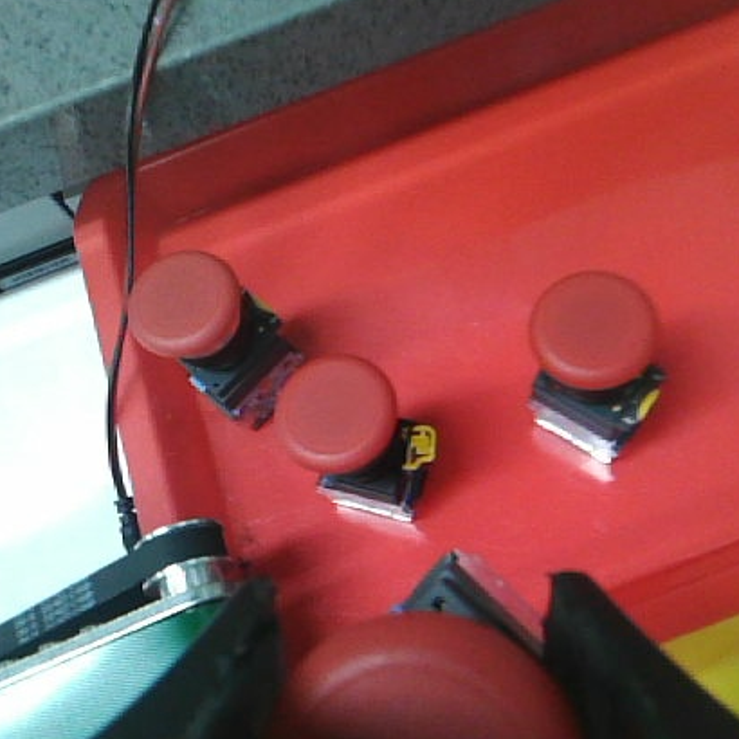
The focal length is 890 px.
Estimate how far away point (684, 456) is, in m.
0.317
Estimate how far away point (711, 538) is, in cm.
30.5
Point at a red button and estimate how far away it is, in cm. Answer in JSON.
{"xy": [593, 323], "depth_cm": 26.0}
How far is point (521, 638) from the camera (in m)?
0.116
